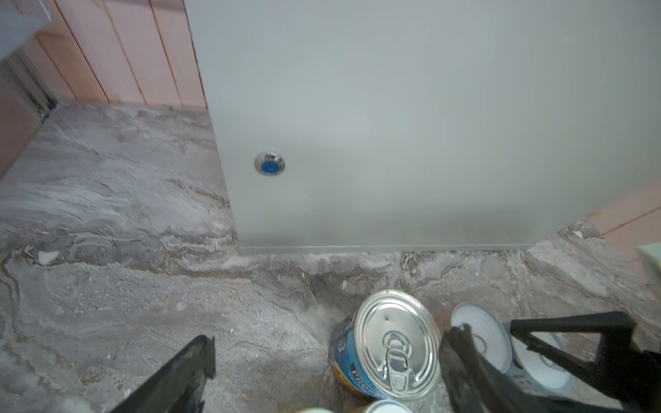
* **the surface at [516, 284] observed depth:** 15.8in
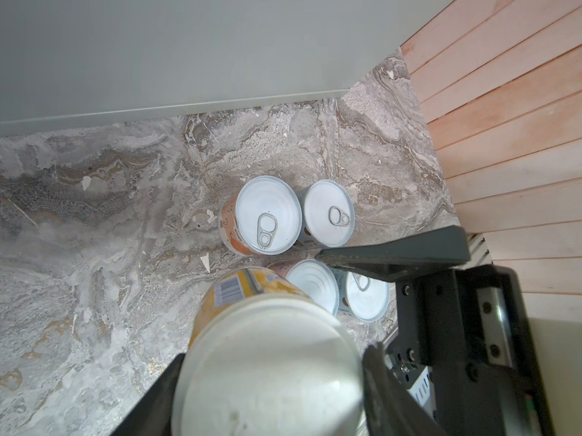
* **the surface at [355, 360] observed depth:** 3.4in
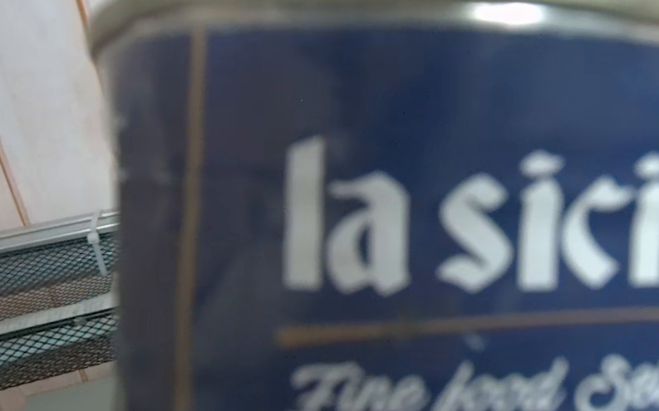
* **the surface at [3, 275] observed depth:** 15.7in
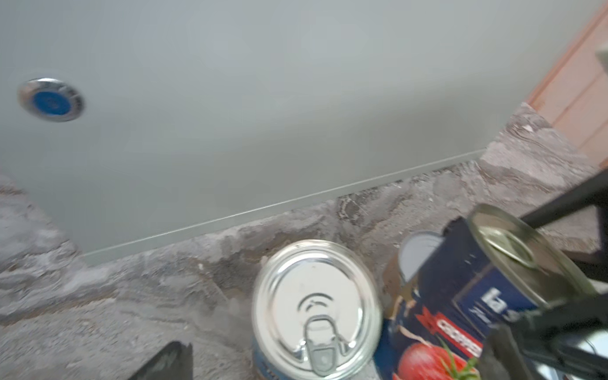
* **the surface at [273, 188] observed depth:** 12.6in
